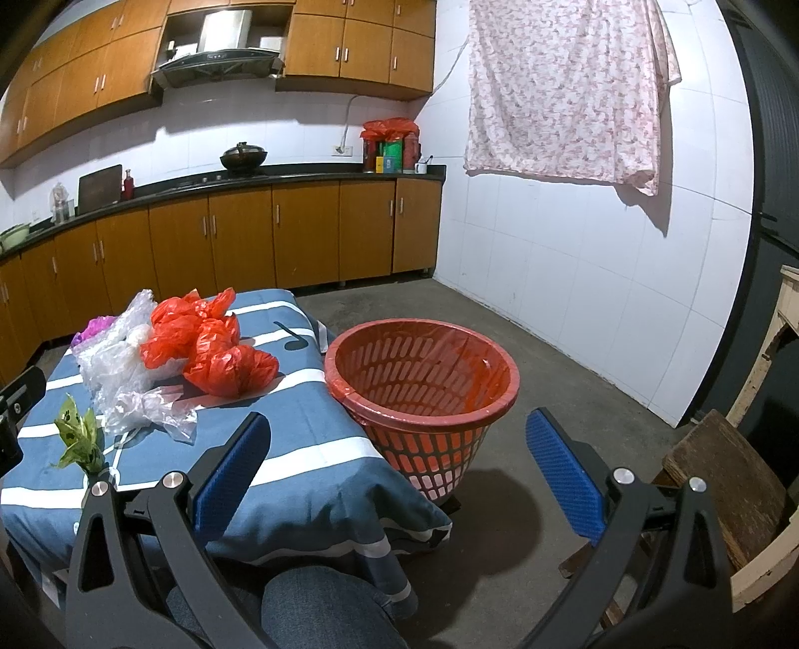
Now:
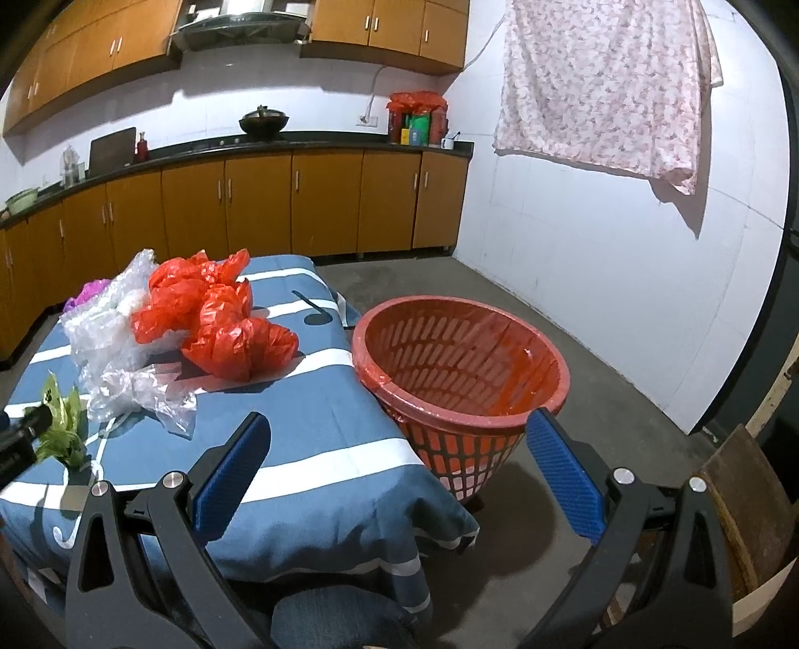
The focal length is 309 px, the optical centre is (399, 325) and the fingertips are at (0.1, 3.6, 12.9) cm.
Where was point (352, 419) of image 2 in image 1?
[322, 423]
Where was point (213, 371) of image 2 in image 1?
[209, 391]
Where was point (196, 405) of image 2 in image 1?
[196, 418]
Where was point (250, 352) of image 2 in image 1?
[239, 373]
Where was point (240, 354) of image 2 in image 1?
[230, 375]
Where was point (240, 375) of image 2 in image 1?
[231, 393]
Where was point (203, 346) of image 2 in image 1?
[200, 370]
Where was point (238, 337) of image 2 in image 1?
[229, 361]
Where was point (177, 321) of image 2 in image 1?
[177, 350]
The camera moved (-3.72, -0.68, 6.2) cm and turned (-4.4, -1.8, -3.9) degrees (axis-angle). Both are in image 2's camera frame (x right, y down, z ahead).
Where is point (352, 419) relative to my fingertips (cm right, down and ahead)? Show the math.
Match in image 1: (322, 423)
Lens distortion: too large to triangulate
Depth ≈ 25.6 cm
Right of the camera ≈ -4.0 cm
Down from the camera ≈ 8.2 cm
Offset = (right, down, depth) − fingertips = (-4.0, 8.2, 25.6) − (0.1, 3.6, 12.9) = (-4.1, 4.6, 12.7) cm
Between the fingers? no
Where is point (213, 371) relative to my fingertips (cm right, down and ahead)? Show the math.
Match in image 1: (209, 391)
Lens distortion: too large to triangulate
Depth ≈ 25.9 cm
Right of the camera ≈ -18.1 cm
Down from the camera ≈ 4.5 cm
Offset = (right, down, depth) − fingertips = (-18.1, 4.5, 25.9) − (0.1, 3.6, 12.9) = (-18.2, 0.9, 13.0) cm
Between the fingers? no
